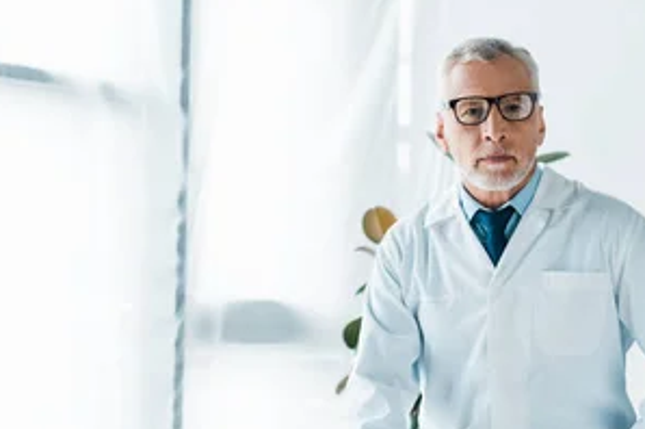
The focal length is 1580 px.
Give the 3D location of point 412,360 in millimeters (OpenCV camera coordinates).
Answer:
(134, 218, 2353)

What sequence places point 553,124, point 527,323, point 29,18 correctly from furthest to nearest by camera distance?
1. point 553,124
2. point 29,18
3. point 527,323

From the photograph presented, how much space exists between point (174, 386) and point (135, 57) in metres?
0.83

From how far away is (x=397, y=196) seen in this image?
466cm

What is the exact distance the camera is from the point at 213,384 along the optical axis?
13.5 feet

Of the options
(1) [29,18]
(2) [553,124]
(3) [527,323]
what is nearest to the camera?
(3) [527,323]

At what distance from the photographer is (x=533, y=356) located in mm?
2257

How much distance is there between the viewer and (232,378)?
13.7 feet

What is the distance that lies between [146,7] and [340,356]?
117 centimetres

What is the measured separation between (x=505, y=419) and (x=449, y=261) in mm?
253

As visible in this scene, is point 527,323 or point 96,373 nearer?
point 527,323

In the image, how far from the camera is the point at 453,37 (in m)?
4.72

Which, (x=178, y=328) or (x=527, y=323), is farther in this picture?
(x=178, y=328)

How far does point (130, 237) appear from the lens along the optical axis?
3874 mm

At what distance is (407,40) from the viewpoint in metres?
4.71

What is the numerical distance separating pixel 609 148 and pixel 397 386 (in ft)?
7.04

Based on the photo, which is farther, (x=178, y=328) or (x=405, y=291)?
(x=178, y=328)

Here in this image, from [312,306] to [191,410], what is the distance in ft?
1.72

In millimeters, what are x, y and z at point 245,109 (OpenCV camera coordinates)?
(-205, -280, 4216)

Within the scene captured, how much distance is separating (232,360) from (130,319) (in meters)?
0.41

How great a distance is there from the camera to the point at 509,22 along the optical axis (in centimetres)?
458

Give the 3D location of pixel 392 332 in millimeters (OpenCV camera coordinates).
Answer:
(106, 177, 2365)

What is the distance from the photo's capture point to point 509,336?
89.0 inches
